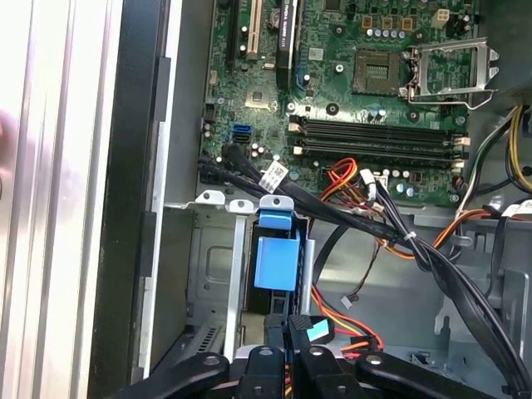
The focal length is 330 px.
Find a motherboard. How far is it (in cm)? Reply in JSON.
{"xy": [311, 78], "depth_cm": 31.0}
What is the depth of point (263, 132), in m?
0.310
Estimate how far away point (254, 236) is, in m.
0.173
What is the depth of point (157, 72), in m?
0.159
